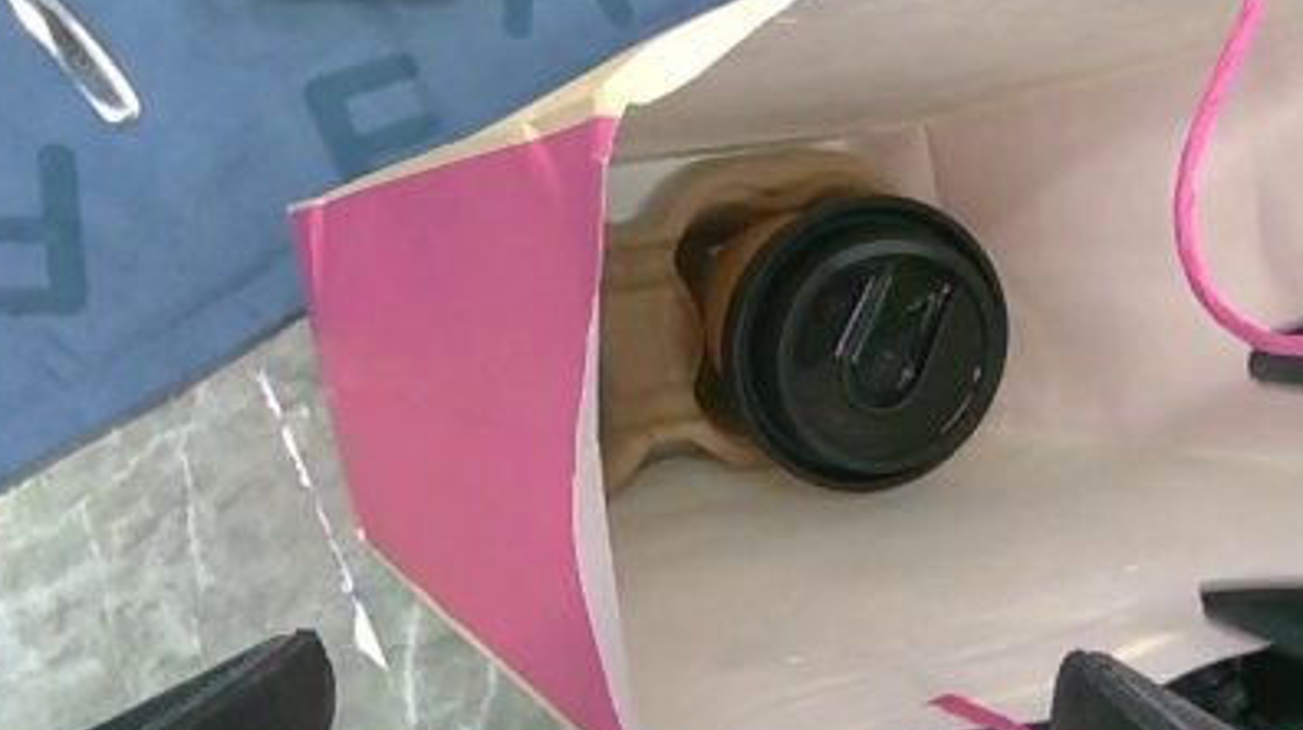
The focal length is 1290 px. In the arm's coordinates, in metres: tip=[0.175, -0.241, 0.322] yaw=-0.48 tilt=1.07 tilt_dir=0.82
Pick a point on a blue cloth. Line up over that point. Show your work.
Blue cloth: pixel (24, 267)
Going straight down, the gripper lands at: (320, 675)
Offset right in the picture ≈ -0.095 m
Offset up in the picture ≈ 0.123 m
Picture right, in the arm's axes = (cos(yaw), sin(yaw)) = (cos(-0.48), sin(-0.48)) = (0.887, -0.462)
Picture up, in the arm's axes = (-sin(yaw), cos(yaw)) = (0.462, 0.887)
Move = offset right · picture right + offset up · picture up = -0.095 · (0.887, -0.462) + 0.123 · (0.462, 0.887) = (-0.027, 0.153) m
New position = tip + move = (0.175, -0.241) + (-0.027, 0.153) = (0.148, -0.088) m
Length of the move = √((-0.027)² + 0.153²) = 0.155 m
Lined up already (within 0.02 m)? 0.155 ≥ 0.02, so no
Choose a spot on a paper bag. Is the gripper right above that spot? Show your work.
Paper bag: pixel (1001, 126)
Going straight down, the gripper lands at: (320, 675)
Offset right in the picture ≈ 0.185 m
Offset up in the picture ≈ 0.176 m
Picture right, in the arm's axes = (cos(yaw), sin(yaw)) = (cos(-0.48), sin(-0.48)) = (0.887, -0.462)
Picture up, in the arm's axes = (-sin(yaw), cos(yaw)) = (0.462, 0.887)
Move = offset right · picture right + offset up · picture up = 0.185 · (0.887, -0.462) + 0.176 · (0.462, 0.887) = (0.245, 0.071) m
New position = tip + move = (0.175, -0.241) + (0.245, 0.071) = (0.420, -0.170) m
Length of the move = √(0.245² + 0.071²) = 0.255 m
Lined up (within 0.02 m)? 0.255 ≥ 0.02, so no
